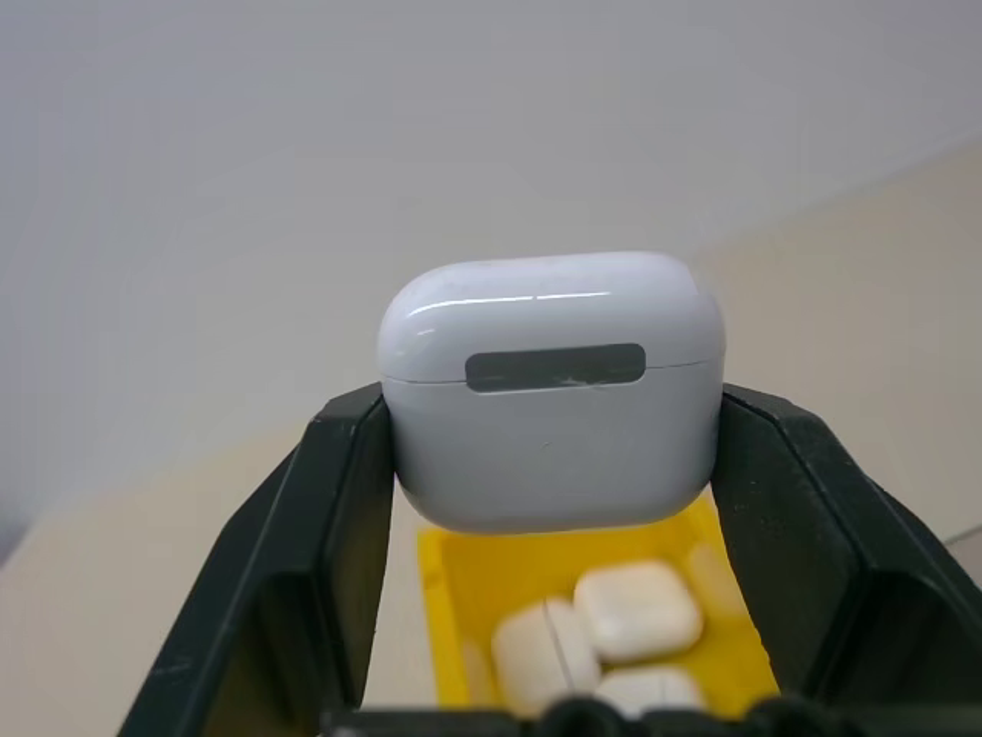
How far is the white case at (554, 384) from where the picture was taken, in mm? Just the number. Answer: 84
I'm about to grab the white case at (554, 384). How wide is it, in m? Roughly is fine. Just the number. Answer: 0.05
